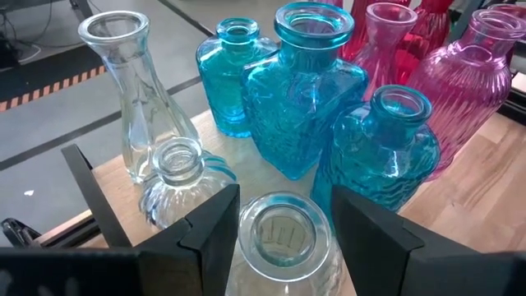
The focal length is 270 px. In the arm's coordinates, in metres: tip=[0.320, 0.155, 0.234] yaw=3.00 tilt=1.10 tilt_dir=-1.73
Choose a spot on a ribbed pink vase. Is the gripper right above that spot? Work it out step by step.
Ribbed pink vase: at (461, 76)
Where the gripper would land: (289, 196)
Error right in the image ≈ 0.119 m
Error up in the image ≈ 0.093 m
Image right, in the arm's axes = (cos(yaw), sin(yaw)) = (cos(3.00), sin(3.00)) = (-0.990, 0.141)
Image up, in the arm's axes = (-sin(yaw), cos(yaw)) = (-0.141, -0.990)
Move = error right × image right + error up × image up = 0.119 × (-0.990, 0.141) + 0.093 × (-0.141, -0.990) = (-0.131, -0.075) m
Target = tip + move = (0.320, 0.155) + (-0.131, -0.075) = (0.189, 0.080) m
Length of the move = √((-0.131)² + (-0.075)²) = 0.151 m
Lined up (within 0.02 m)? 0.151 ≥ 0.02, so no
